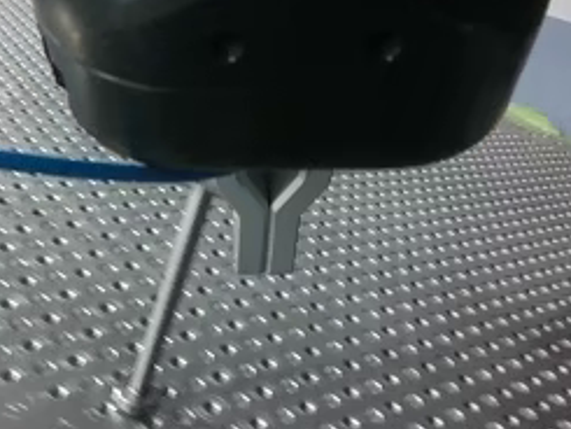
In this photo, of point (478, 217) and point (15, 362), the more distant one is point (478, 217).
Of point (306, 409) and point (238, 301), the one nearer the lens is point (306, 409).
Point (89, 315) is more remote from the camera than point (99, 409) by 4.4 centimeters.
The depth at point (208, 308) is 35.1 centimeters.
The estimated distance from point (306, 409) to point (208, 308) is 7.1 centimeters.
